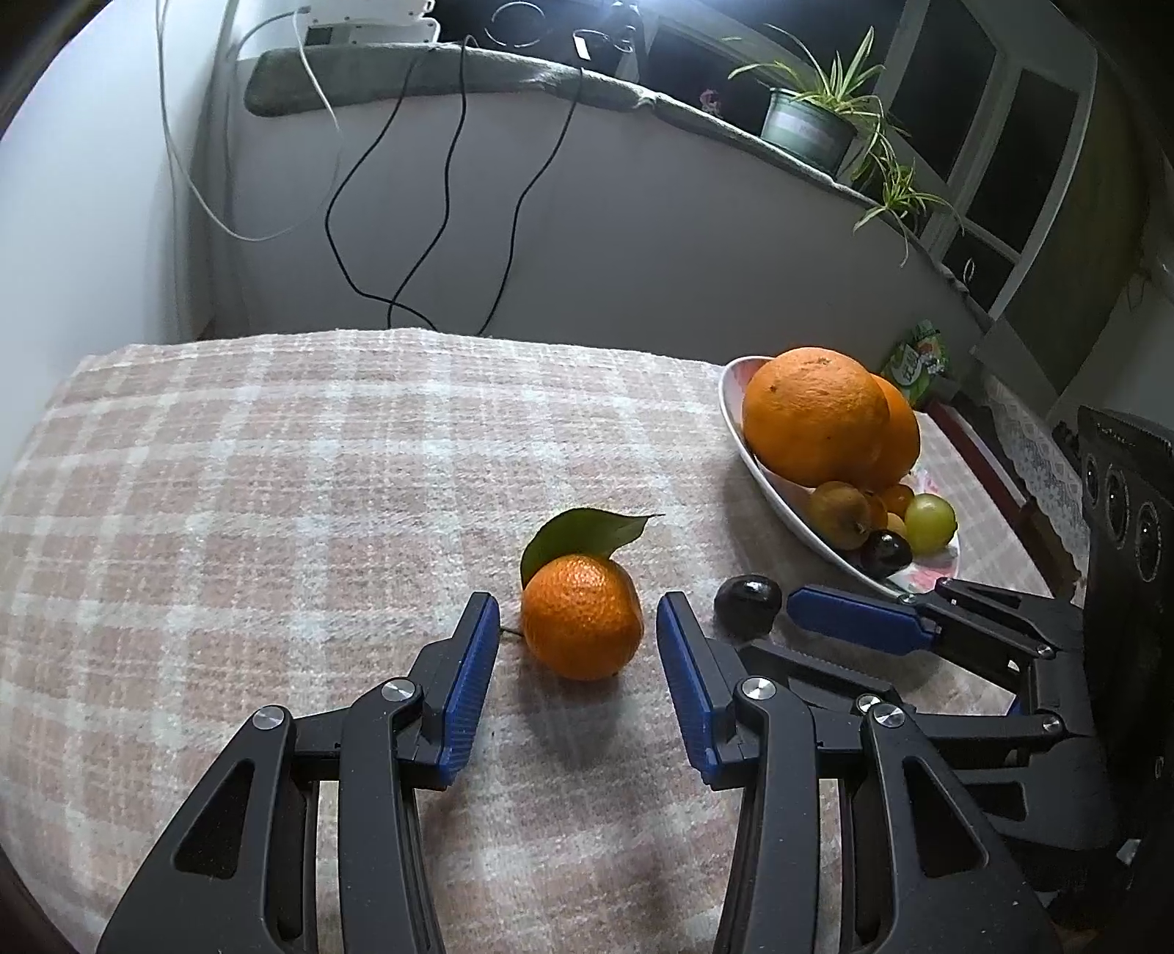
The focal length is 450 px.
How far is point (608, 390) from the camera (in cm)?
24.4
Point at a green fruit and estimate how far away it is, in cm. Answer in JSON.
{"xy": [931, 521], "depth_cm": 18.5}
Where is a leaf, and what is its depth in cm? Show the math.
Location: (588, 531)
Opposite edges: (521, 557), (638, 515)
Size in the image = √((638 − 521)² + (557 − 515)²) = 124 px
Actual size ≈ 3.8 cm
Distance = focal length × actual size / size in the image = 450 × 3.8 / 124 = 13.8 cm
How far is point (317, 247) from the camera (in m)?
0.375
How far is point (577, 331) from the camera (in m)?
0.577
